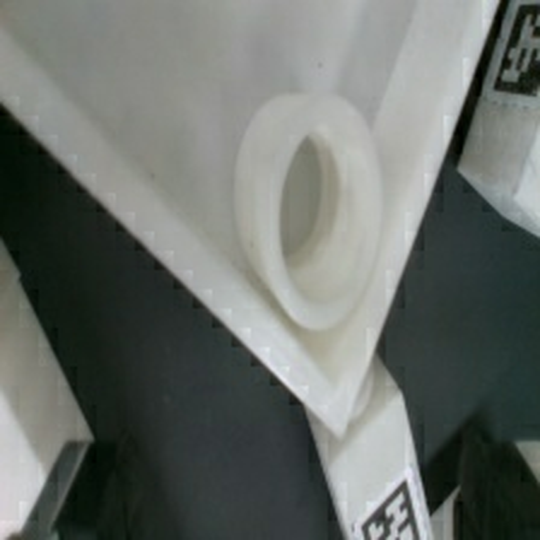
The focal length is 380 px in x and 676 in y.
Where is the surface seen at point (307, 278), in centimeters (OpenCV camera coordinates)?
(0.9, 0.2, 10.5)

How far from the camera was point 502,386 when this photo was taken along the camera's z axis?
188 millimetres

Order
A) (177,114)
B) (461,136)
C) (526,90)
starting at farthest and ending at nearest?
(461,136) > (526,90) > (177,114)

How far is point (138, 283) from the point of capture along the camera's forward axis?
0.436 ft

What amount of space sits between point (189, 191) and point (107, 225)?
0.122ft

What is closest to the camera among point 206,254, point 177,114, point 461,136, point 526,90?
point 206,254

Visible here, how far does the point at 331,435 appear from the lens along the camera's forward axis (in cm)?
13.7

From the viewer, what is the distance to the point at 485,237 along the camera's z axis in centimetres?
16.9

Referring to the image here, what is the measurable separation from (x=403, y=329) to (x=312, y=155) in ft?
0.26

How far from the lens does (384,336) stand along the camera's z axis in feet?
0.54

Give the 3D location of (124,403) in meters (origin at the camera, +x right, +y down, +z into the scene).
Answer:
(-0.054, 0.028, 0.139)

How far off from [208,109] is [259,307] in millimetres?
37

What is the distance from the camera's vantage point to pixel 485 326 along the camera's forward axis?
0.585 ft

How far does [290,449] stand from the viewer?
0.16 m

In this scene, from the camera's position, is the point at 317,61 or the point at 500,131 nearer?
the point at 317,61

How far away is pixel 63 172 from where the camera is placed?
4.75 inches

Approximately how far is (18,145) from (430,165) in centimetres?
12.1

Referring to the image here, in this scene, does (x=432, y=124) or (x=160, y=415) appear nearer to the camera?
(x=432, y=124)

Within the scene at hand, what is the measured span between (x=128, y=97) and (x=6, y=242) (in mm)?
55

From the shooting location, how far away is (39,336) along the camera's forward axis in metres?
0.12

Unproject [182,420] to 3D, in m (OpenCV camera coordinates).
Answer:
(-0.035, 0.033, 0.146)

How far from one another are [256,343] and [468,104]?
0.12 m

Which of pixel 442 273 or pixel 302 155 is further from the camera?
pixel 442 273
